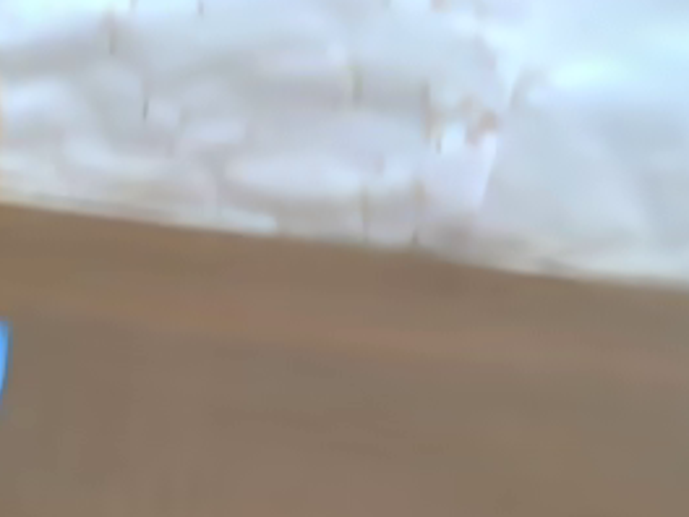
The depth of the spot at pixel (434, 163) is 64.9 cm.
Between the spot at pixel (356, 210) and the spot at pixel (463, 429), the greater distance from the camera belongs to the spot at pixel (356, 210).
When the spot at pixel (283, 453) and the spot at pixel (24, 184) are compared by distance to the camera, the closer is the spot at pixel (283, 453).
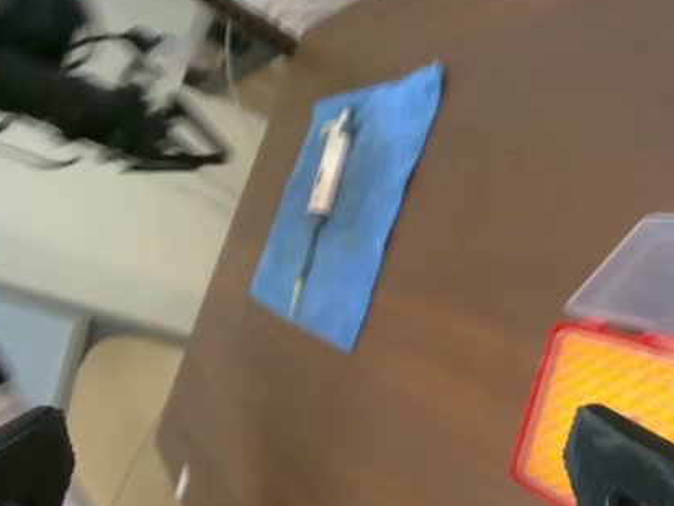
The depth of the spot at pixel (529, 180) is 41.6 cm.
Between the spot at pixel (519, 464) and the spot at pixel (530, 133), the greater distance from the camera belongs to the spot at pixel (530, 133).
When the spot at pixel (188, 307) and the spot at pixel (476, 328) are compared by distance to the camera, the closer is the spot at pixel (476, 328).
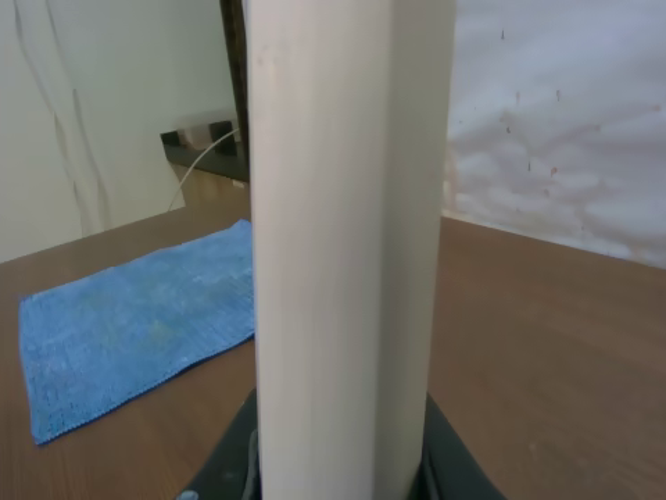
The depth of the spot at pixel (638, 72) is 39.2 cm.
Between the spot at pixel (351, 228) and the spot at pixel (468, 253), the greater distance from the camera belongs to the spot at pixel (468, 253).
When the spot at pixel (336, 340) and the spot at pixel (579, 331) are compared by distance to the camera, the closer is the spot at pixel (336, 340).
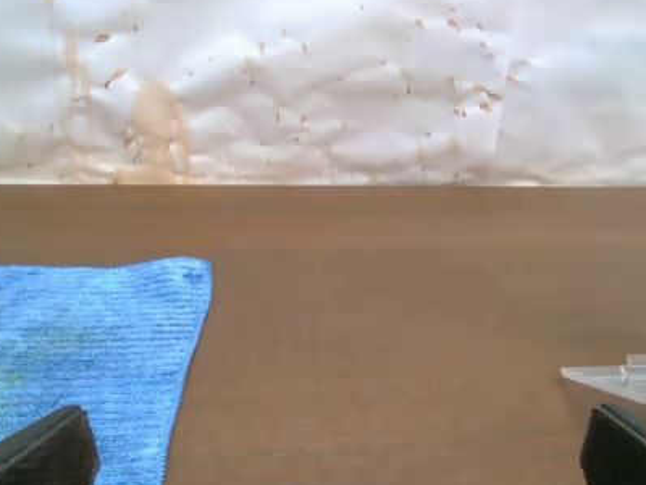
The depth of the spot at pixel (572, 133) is 63.4 cm.
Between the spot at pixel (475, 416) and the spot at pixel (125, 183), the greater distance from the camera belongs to the spot at pixel (125, 183).
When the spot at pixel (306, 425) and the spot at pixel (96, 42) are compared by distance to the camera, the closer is the spot at pixel (306, 425).
